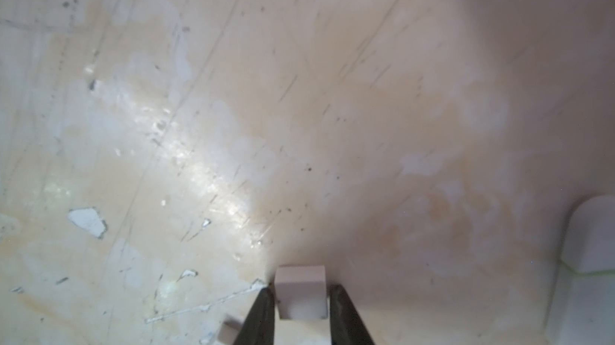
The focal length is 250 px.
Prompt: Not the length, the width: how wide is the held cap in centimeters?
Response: About 1.9 cm.

